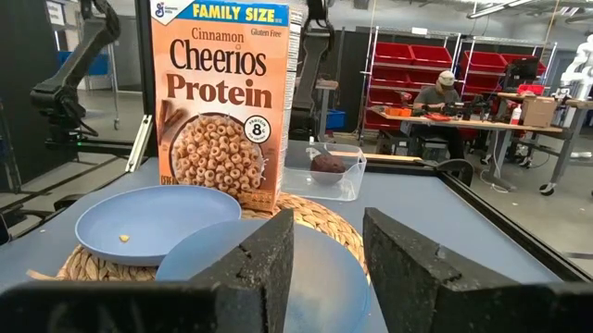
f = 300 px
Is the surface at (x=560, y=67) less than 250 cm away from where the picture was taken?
no

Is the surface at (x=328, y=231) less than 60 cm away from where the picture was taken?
yes

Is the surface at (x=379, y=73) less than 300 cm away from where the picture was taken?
no

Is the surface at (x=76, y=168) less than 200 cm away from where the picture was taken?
no

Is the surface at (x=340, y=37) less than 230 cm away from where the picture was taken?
no

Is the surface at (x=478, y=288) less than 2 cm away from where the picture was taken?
no

